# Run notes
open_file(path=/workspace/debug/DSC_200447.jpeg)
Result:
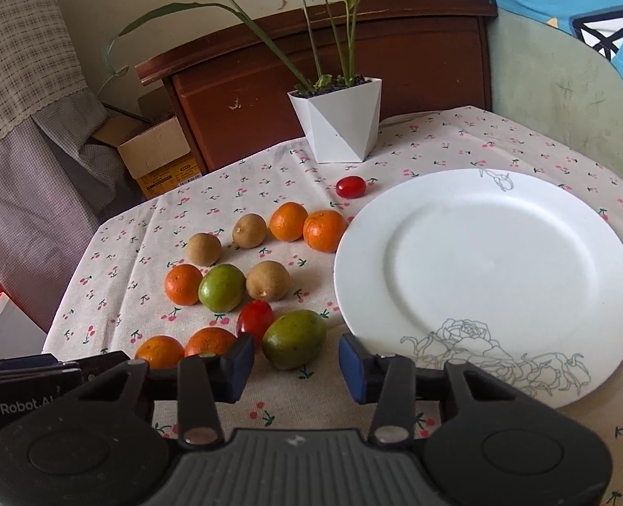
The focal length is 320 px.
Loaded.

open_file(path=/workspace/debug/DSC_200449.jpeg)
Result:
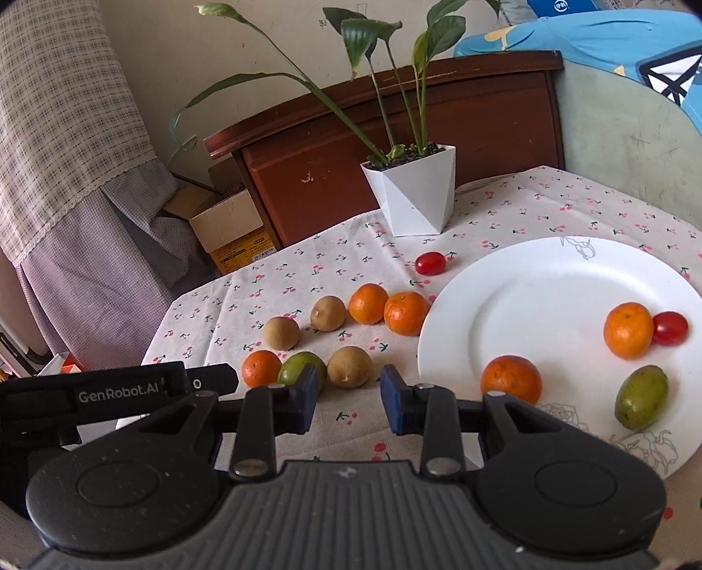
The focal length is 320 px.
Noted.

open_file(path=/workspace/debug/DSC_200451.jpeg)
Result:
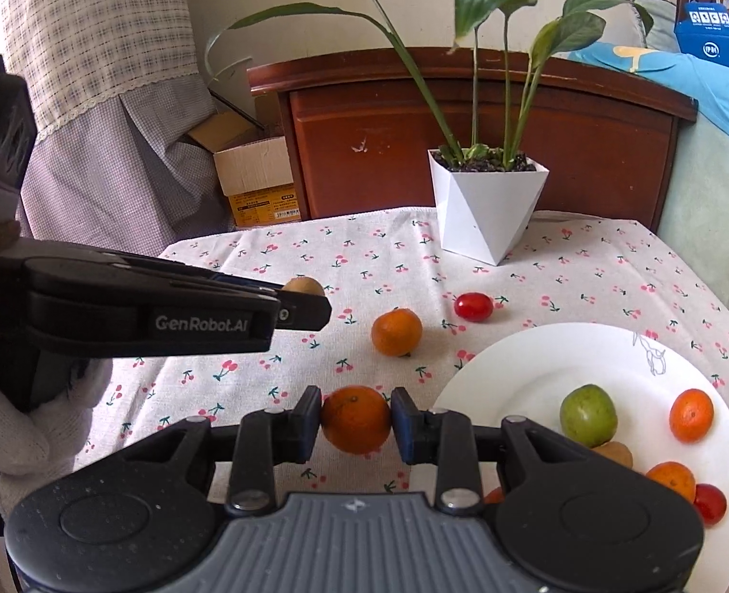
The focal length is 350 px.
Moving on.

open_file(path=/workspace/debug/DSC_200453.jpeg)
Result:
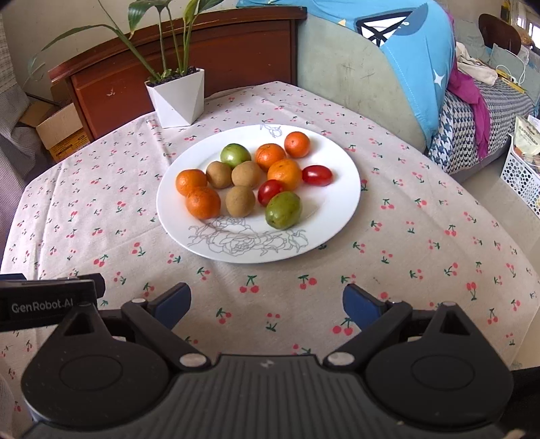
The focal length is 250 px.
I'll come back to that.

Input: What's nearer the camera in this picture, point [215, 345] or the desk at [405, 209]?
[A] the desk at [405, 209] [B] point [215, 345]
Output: B
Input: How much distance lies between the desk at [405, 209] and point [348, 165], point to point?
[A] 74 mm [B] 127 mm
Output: A
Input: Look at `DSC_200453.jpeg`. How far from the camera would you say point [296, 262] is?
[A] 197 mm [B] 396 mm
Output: A
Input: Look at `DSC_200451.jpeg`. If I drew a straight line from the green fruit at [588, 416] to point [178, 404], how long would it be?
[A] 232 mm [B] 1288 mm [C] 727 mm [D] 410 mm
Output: A
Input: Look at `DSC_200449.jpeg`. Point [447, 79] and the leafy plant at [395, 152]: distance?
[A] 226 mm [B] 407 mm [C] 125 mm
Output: C
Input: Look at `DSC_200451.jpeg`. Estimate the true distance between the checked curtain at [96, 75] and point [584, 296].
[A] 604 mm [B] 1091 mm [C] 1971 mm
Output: A
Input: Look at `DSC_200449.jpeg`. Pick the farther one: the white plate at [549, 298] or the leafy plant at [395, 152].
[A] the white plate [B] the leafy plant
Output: B
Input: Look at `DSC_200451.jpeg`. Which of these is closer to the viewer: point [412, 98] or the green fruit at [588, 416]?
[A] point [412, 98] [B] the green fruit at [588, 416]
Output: B
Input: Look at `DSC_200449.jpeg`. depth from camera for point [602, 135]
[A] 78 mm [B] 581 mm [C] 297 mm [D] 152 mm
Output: C
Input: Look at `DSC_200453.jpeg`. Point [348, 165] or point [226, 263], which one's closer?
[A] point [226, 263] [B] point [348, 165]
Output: A
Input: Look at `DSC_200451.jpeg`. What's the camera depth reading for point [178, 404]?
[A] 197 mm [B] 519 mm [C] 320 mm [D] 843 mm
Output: A
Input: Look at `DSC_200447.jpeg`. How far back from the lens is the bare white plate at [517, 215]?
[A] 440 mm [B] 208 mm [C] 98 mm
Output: B
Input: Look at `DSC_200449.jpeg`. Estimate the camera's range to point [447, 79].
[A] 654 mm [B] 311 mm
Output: B
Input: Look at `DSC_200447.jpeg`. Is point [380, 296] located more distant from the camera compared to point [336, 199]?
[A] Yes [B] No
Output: B
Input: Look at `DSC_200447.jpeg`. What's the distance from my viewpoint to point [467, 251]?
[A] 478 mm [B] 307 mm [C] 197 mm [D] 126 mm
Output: C
